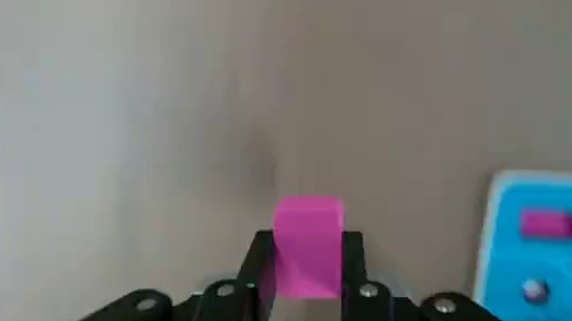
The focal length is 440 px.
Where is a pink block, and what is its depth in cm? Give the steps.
Position in the image: (307, 222)
Edge pixels: (308, 197), (308, 297)
Size in the image = 297 - 197 = 100 px
Real size: about 3.3 cm
Depth = focal length * real size / size in the image = 440 * 3.3 / 100 = 14.5 cm
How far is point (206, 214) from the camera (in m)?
0.20
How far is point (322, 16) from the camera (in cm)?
17.7
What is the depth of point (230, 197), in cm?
19.7
